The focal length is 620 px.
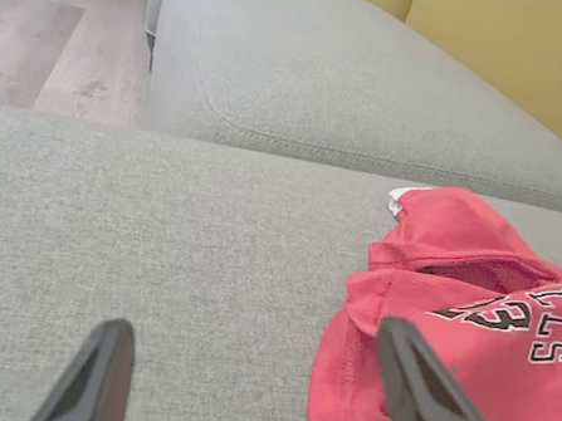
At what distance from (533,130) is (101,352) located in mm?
866

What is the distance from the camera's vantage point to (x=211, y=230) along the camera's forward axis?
317 mm

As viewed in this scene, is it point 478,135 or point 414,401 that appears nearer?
point 414,401

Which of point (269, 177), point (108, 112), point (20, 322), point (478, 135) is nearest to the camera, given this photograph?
point (20, 322)

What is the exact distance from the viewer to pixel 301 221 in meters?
0.354

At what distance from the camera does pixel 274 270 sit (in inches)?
11.74

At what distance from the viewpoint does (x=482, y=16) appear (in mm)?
1336

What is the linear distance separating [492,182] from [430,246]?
0.445 meters

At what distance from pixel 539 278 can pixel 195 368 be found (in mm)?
160

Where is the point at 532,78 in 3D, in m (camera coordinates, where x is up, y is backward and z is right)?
(0.224, -1.107, 0.431)

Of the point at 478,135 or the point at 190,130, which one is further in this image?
the point at 478,135

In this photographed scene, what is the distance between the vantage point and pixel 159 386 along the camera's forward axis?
214mm

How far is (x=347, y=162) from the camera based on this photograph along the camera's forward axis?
0.663 metres

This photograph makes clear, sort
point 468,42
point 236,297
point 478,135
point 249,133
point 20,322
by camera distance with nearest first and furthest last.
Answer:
point 20,322
point 236,297
point 249,133
point 478,135
point 468,42

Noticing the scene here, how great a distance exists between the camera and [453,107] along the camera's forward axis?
80.5 centimetres

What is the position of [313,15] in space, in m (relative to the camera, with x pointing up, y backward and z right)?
(0.335, -1.116, 0.055)

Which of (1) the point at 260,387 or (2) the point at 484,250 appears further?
(2) the point at 484,250

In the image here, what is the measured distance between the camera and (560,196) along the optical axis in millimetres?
725

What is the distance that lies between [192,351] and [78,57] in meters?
1.732

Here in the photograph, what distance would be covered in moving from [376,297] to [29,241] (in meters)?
0.154

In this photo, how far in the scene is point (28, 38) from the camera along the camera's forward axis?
184.0cm

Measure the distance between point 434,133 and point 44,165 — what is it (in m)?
0.493

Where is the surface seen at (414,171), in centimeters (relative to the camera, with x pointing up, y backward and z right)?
(4.0, -67.8, 14.3)
